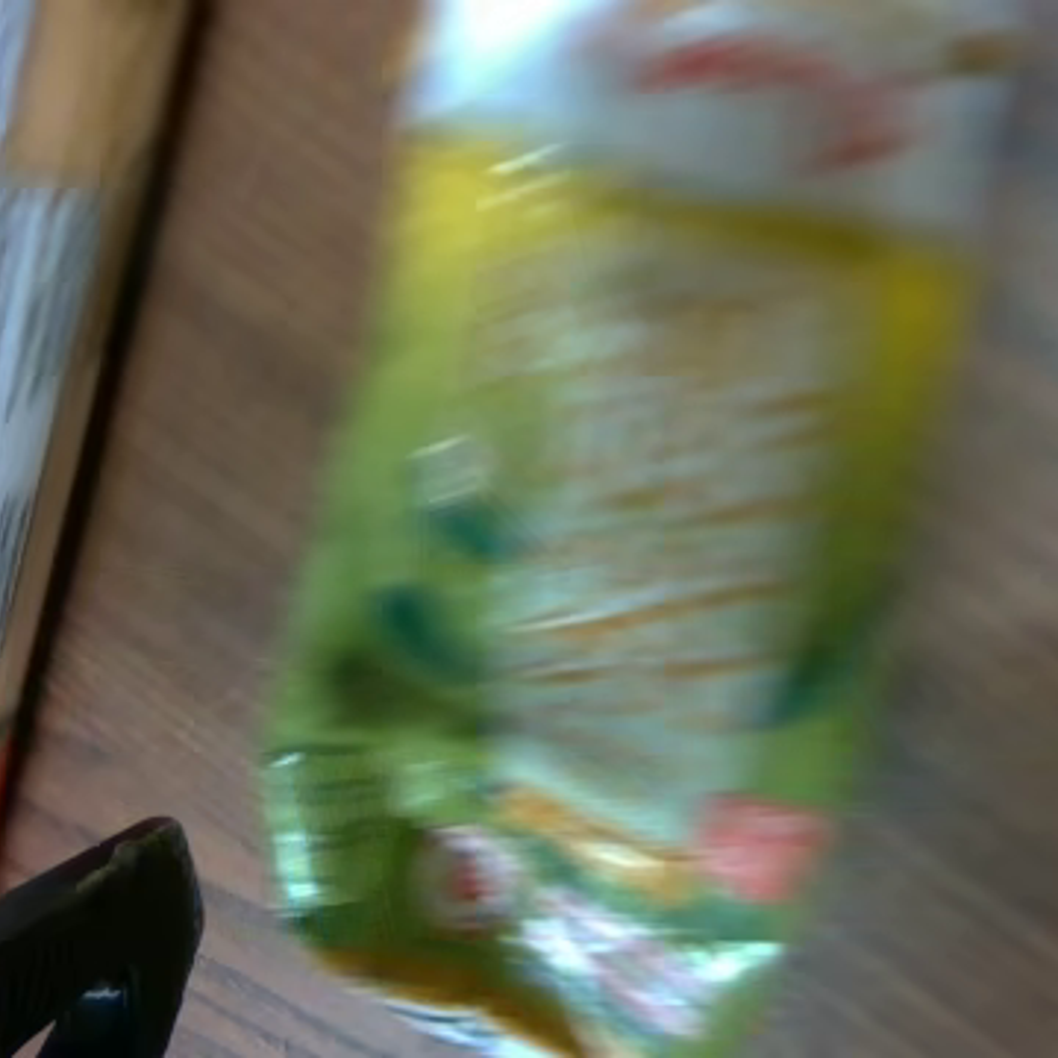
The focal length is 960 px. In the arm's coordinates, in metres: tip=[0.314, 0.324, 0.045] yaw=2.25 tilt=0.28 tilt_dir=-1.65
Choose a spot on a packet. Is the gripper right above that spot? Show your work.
Packet: pixel (577, 700)
Going straight down, the gripper lands at: (680, 802)
Gap right in the image ≈ -0.013 m
Gap up in the image ≈ 0.011 m
Image right, in the arm's axes = (cos(yaw), sin(yaw)) = (cos(2.25), sin(2.25)) = (-0.628, 0.778)
Image up, in the arm's axes = (-sin(yaw), cos(yaw)) = (-0.778, -0.628)
Move = gap right × image right + gap up × image up = -0.013 × (-0.628, 0.778) + 0.011 × (-0.778, -0.628) = (0.000, -0.017) m
New position = tip + move = (0.314, 0.324) + (0.000, -0.017) = (0.314, 0.307) m
Length of the move = √(0.000² + (-0.017)²) = 0.017 m
Lined up (within 0.02 m)? 0.017 < 0.02, so yes
